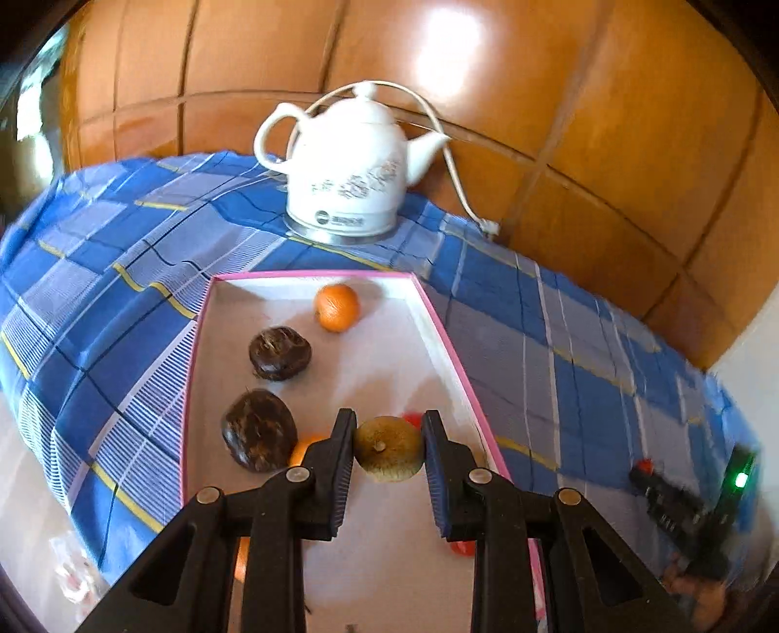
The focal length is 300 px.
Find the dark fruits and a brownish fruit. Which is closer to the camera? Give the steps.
Dark fruits: at (280, 353), depth ≈ 19.3 cm
Brownish fruit: at (388, 451), depth ≈ 10.3 cm
Depths: 10.3 < 19.3
Closer to the camera: brownish fruit
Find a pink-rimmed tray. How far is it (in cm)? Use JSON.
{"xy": [312, 275], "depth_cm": 25.1}
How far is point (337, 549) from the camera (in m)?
0.139
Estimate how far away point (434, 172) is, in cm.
44.1
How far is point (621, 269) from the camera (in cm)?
43.4
